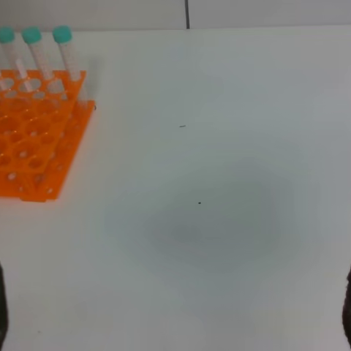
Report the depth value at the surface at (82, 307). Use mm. 403mm.
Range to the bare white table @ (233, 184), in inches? 19.4in.
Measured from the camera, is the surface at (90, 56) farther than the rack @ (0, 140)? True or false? True.
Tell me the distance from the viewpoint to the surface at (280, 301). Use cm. 40.2cm.
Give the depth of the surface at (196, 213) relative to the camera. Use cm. 46.9cm.
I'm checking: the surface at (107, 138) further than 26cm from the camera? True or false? True.
